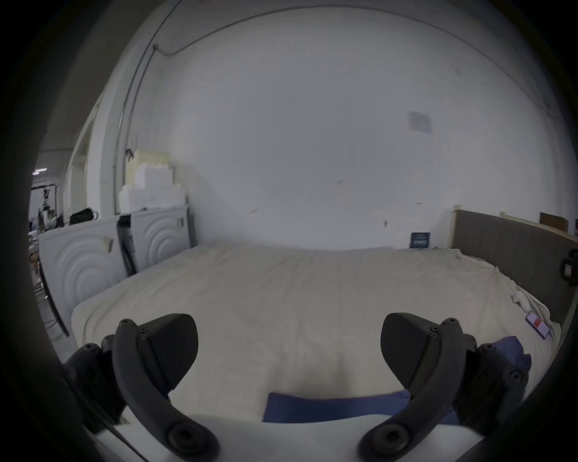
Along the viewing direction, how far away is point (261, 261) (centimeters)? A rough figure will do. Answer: Somewhere near 94 centimeters.
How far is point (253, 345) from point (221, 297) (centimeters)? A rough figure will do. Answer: roughly 27 centimeters
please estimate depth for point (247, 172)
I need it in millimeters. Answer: Approximately 1237 millimeters.
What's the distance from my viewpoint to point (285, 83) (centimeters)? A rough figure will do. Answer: 101 centimeters or so.
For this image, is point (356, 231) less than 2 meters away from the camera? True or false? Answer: true
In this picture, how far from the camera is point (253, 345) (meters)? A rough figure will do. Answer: About 0.36 meters from the camera.
